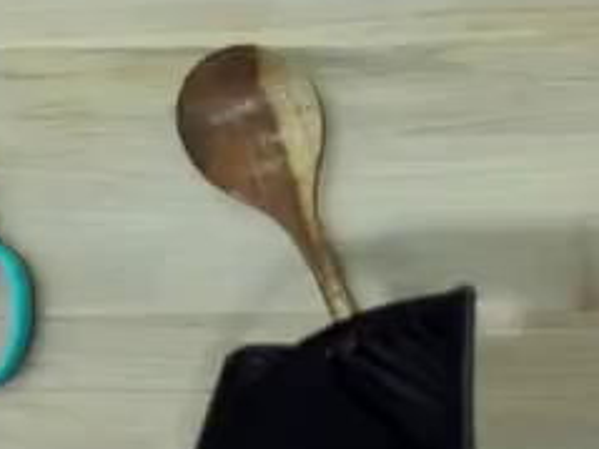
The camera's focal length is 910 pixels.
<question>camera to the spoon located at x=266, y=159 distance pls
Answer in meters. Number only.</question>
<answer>0.466</answer>
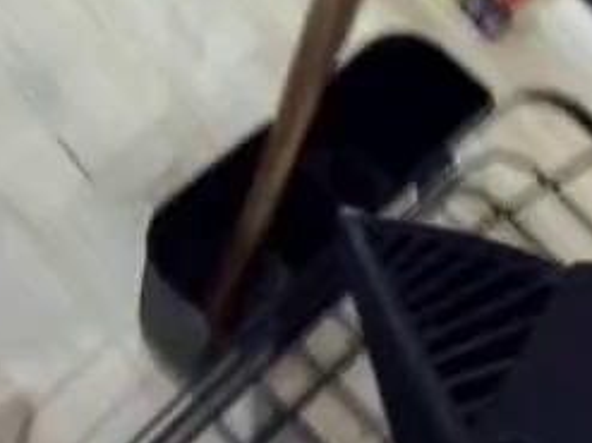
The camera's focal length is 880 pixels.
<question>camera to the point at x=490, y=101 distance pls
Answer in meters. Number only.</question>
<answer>0.363</answer>
